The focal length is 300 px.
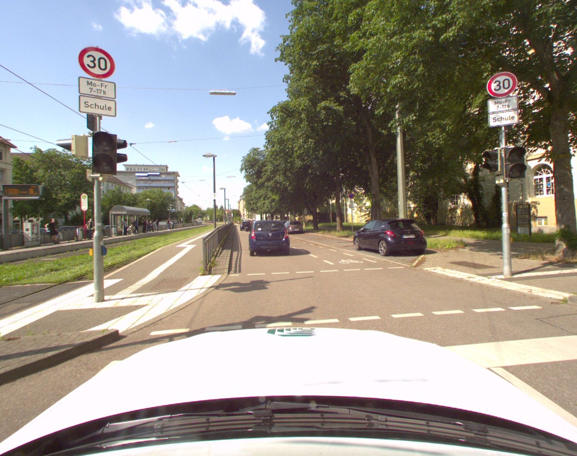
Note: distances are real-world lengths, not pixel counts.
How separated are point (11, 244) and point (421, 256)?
20904 mm

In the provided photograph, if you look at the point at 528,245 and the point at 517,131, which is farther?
the point at 528,245

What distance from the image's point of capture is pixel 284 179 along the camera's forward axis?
2934 cm

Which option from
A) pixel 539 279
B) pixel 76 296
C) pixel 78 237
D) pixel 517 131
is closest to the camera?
pixel 76 296

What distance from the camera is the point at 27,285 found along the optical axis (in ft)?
24.7

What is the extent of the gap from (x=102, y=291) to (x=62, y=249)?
14.7 metres

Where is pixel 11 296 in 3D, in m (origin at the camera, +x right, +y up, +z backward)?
(-6.04, -1.46, -6.50)

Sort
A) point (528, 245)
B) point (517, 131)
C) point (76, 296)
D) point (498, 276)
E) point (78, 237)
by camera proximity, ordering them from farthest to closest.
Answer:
point (78, 237) > point (528, 245) > point (517, 131) > point (498, 276) > point (76, 296)

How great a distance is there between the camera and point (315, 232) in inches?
1217

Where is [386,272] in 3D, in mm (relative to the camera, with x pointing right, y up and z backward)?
(2651, -1165, -8088)

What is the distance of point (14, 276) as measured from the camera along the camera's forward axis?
8580 millimetres

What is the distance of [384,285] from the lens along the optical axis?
650 cm

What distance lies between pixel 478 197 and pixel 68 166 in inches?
2101

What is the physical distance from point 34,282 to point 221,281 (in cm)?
509

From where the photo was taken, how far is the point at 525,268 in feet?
25.5

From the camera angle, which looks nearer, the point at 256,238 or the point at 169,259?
the point at 169,259

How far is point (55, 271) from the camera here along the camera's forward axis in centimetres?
933

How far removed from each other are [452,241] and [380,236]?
521 centimetres

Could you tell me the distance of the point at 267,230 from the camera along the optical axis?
38.6 feet

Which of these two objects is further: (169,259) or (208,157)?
(208,157)

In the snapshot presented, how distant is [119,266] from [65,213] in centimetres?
4111

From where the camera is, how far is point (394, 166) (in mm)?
23271

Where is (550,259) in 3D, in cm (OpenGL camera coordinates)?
(777, -91, -883)
